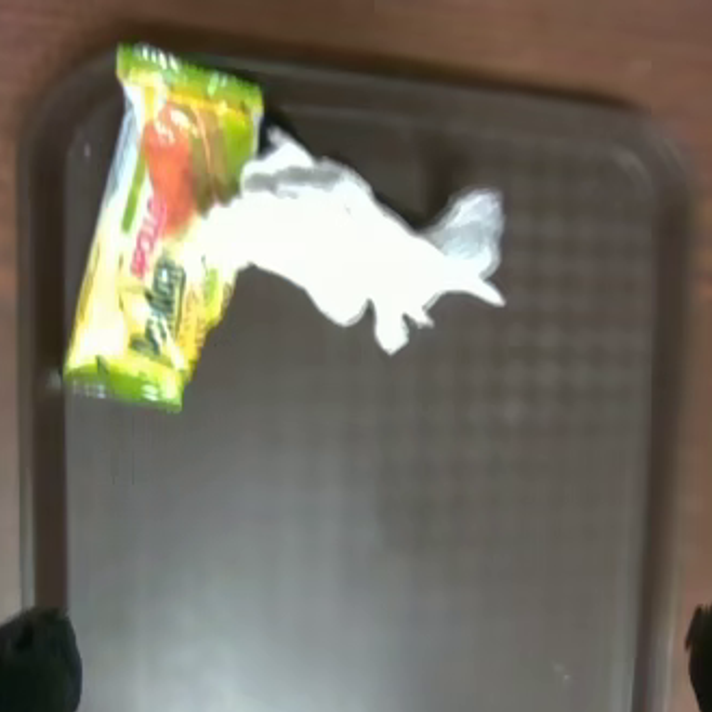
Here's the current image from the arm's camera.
the white tissue seen at [304, 226] alignment move from the gripper's centerline: 3 cm left and 1 cm up
the white tissue seen at [304, 226] ahead of fingertips along the gripper's axis: 21 cm
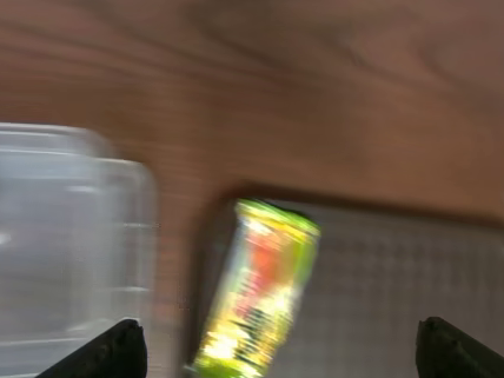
the yellow-green wrapper seen at [270, 259] ahead of fingertips along the gripper's axis: 17 cm
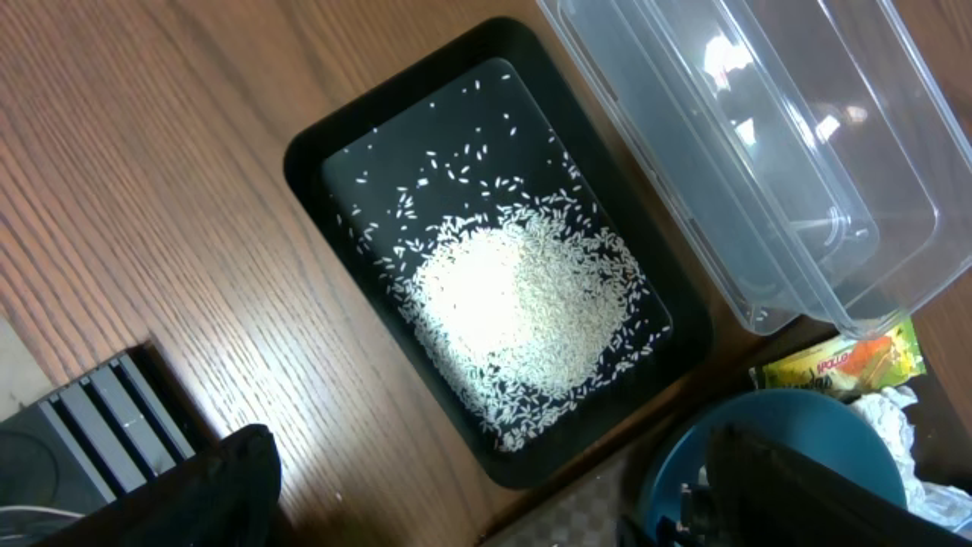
the black tray seen at [501, 44] ahead of fingertips along the gripper's axis: 31 cm
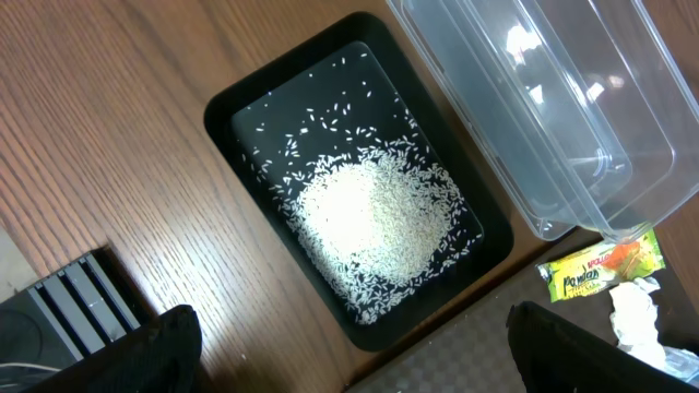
the black tray seen at [360, 27] ahead of fingertips along the gripper's axis: 31 cm
